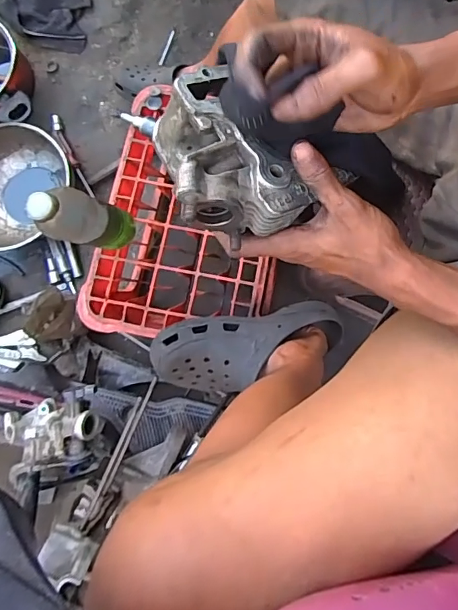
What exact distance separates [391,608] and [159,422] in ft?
2.16

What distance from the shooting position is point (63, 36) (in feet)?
3.25

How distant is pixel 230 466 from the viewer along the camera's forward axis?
298mm

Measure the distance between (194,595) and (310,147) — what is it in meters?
0.24

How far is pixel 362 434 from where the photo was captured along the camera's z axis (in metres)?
0.29

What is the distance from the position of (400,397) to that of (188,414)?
620 millimetres

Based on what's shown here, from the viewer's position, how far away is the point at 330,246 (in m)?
0.30

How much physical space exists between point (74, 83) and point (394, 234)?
3.178 ft

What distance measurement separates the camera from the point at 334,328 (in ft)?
2.35

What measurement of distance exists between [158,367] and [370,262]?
0.43 metres

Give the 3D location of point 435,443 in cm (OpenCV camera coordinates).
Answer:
(13.0, 7.5, 28.9)

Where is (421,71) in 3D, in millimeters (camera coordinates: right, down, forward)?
(120, -146, 233)

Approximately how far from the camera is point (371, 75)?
213mm

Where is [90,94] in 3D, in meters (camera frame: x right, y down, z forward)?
(-0.314, -0.504, 0.998)

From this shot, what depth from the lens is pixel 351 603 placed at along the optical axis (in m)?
0.26

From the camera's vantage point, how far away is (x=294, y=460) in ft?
0.96

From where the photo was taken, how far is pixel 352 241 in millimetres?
300
